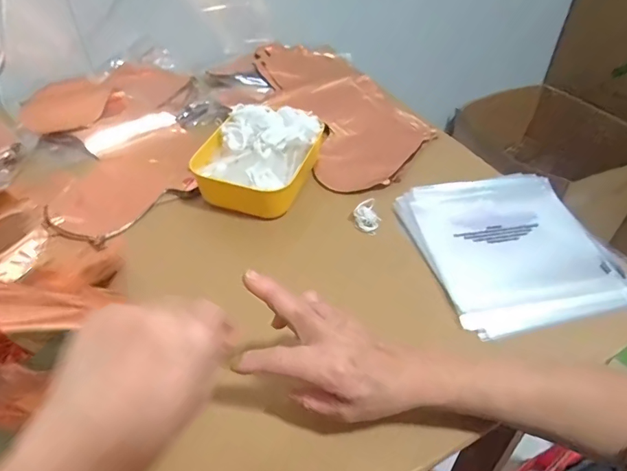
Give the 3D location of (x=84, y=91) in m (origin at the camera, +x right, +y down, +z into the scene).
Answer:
(-0.384, -0.242, 0.787)

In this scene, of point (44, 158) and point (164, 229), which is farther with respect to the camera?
point (44, 158)

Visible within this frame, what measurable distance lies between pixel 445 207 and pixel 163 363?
43.3cm

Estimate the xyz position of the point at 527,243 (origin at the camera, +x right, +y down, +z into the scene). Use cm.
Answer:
(27.0, 1.1, 54.1)

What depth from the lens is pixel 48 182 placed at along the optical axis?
2.070ft

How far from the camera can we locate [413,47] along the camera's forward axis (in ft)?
3.656

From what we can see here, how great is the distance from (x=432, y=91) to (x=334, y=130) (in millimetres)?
675

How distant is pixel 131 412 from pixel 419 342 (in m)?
0.296

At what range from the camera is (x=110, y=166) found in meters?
0.672

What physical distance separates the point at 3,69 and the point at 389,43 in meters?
0.810

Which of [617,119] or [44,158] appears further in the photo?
[617,119]

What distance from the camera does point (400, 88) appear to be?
131.5 centimetres

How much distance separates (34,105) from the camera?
2.547 ft

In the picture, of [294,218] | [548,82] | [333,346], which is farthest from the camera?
[548,82]

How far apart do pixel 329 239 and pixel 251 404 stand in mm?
233

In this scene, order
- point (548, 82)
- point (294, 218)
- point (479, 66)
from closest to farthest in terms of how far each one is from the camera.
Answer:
point (294, 218) → point (479, 66) → point (548, 82)

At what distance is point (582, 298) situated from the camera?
0.478 m

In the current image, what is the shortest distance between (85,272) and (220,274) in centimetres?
15.4

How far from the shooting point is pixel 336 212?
593mm

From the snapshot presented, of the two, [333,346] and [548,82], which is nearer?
[333,346]

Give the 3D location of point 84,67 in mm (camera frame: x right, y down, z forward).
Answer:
(-397, -293, 815)

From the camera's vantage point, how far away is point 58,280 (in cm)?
51.6

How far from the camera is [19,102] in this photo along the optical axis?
0.780 metres
